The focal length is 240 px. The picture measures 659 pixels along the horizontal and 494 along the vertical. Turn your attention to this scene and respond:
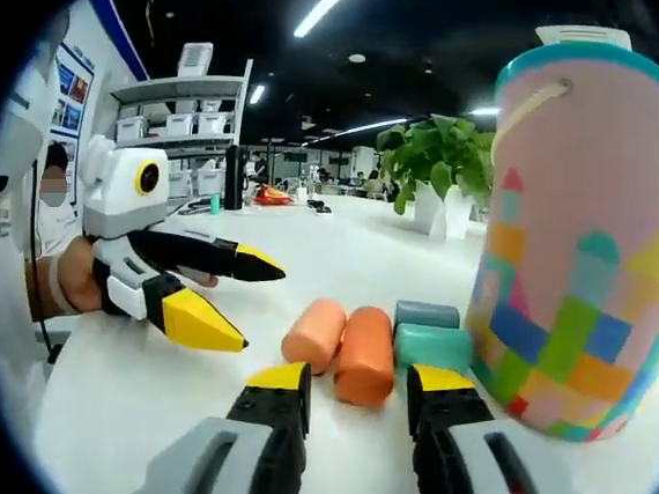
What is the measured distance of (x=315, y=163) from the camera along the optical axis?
19.494ft

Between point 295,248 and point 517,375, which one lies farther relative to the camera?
point 295,248

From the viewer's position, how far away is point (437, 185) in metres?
0.433

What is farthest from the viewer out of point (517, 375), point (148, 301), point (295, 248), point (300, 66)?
point (300, 66)

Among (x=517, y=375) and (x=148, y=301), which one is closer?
(x=517, y=375)

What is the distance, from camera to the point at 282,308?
0.202m

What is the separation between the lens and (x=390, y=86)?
10.822ft

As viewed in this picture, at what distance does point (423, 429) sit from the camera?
0.195 feet

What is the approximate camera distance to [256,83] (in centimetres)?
344.4

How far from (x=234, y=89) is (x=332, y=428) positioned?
270.4 cm

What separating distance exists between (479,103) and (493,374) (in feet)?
14.991

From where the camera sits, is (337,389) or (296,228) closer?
(337,389)

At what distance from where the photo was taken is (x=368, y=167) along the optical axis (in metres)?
5.857

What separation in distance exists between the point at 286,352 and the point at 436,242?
16.96 inches

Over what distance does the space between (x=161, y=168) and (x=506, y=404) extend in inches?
11.26

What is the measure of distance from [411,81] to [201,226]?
151.67 inches

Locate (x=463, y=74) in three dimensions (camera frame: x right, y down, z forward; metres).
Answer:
(1.741, -2.409, 2.327)

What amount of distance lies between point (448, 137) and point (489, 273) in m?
0.410

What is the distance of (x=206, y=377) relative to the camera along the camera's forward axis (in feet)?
0.375

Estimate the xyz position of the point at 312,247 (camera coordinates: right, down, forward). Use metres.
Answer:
(-0.027, 0.000, 0.387)

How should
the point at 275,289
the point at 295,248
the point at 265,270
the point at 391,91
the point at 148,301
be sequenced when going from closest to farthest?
1. the point at 148,301
2. the point at 265,270
3. the point at 275,289
4. the point at 295,248
5. the point at 391,91

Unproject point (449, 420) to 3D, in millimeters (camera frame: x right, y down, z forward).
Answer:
(37, 55, 56)

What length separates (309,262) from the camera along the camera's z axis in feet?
1.052
